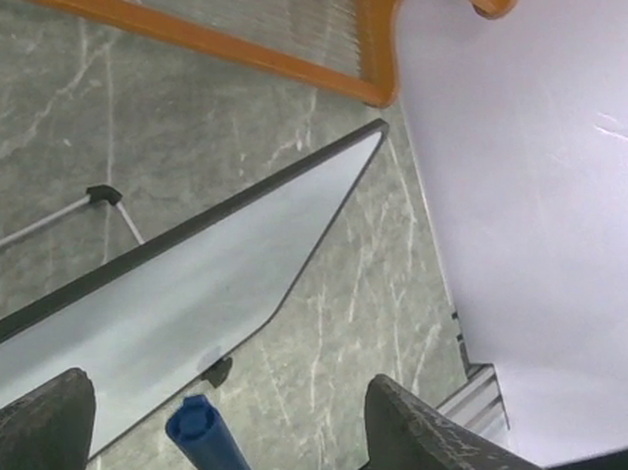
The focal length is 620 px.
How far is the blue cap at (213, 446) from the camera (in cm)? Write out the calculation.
Real size: about 1.2 cm
Opposite edges: (193, 465), (230, 433)
Size in pixels = sqrt((230 - 193)^2 + (465 - 433)^2) = 49 px
Depth = focal length * real size / size in pixels = 620 * 1.2 / 49 = 15.2 cm
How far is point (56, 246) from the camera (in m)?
0.412
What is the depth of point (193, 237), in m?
0.248
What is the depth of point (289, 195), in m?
0.297
